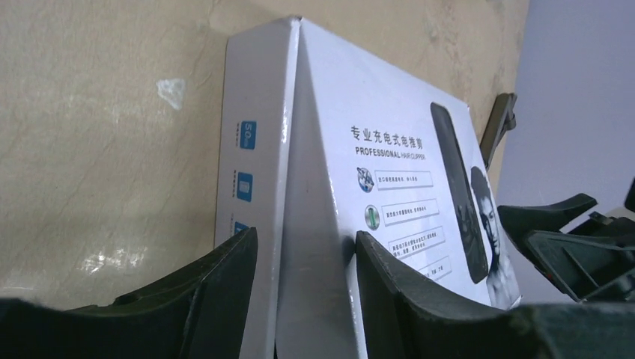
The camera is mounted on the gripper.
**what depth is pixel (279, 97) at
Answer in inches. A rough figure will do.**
Roughly 6in from the viewpoint.

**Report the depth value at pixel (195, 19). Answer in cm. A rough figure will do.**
About 18cm from the camera.

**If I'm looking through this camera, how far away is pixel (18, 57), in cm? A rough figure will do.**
Depth: 13cm.

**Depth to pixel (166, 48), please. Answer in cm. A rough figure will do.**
Depth: 17cm.

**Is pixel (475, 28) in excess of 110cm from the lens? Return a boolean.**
false

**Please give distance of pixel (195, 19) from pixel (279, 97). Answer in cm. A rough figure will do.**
About 7cm.

